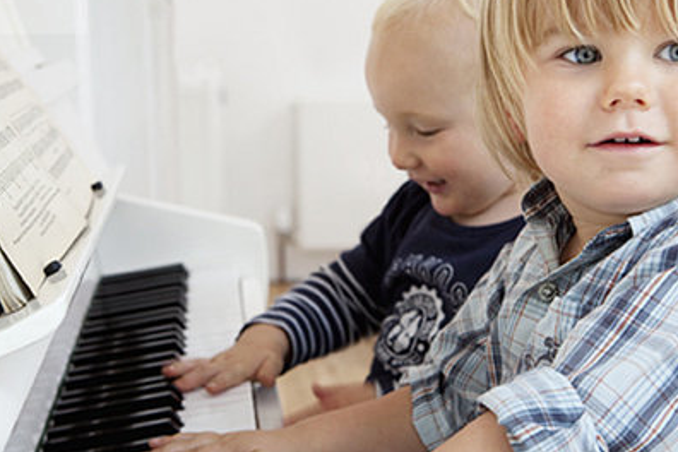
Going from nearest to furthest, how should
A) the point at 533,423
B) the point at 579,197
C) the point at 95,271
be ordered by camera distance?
the point at 533,423
the point at 579,197
the point at 95,271

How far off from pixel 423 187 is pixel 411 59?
163mm

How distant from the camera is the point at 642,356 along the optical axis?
2.12 ft

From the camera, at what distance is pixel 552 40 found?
744 millimetres

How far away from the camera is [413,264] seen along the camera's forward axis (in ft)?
3.95

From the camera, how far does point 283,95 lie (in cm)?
276

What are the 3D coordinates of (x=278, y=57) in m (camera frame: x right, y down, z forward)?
(-0.17, -0.48, 2.81)

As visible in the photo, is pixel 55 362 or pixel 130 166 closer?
pixel 55 362

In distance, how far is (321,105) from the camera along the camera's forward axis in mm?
2426

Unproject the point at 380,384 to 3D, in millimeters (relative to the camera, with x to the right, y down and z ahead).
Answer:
(53, 198, 1225)

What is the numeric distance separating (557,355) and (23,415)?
459 mm

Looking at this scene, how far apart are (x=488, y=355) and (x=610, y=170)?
23cm

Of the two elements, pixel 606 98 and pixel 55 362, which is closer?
pixel 606 98

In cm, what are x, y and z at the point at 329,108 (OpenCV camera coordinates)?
(-2, -30, 248)

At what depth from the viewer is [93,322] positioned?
1.23 m

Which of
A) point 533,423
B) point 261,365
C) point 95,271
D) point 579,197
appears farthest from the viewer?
point 95,271

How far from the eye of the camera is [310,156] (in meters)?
2.67

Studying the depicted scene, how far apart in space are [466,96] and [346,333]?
38 cm

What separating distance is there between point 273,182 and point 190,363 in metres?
1.85

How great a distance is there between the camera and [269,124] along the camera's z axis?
2800 mm

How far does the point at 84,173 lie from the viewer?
3.89ft

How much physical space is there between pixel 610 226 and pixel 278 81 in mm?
2132

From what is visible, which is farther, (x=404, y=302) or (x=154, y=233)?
(x=154, y=233)
